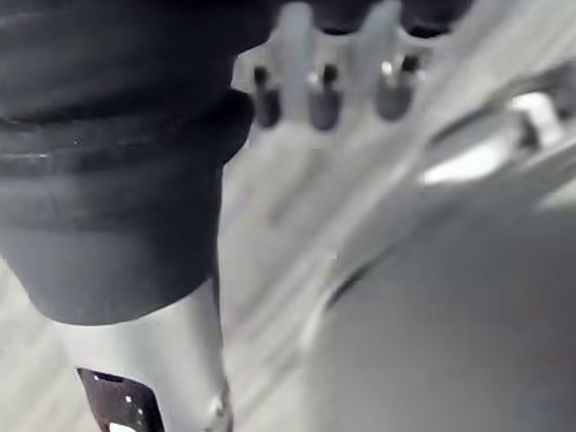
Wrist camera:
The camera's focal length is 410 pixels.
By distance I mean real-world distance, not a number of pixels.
Measured point to point, the point at (118, 39) and the point at (525, 337) are 0.15m apart.
Taking depth into account, the point at (157, 337) and the point at (495, 429) are 0.10m apart.
Between the point at (492, 301) and the point at (495, 429), the more distant from the lens is the point at (492, 301).
From the viewpoint of this photo, the point at (157, 337) is 0.07m away.
Given the point at (118, 39) and the point at (525, 337), the farther one from the lens is the point at (525, 337).
A string stretched from the point at (492, 301) to the point at (545, 385) would measure 0.03m.
From the lens, the point at (545, 385) is about 0.12m away.
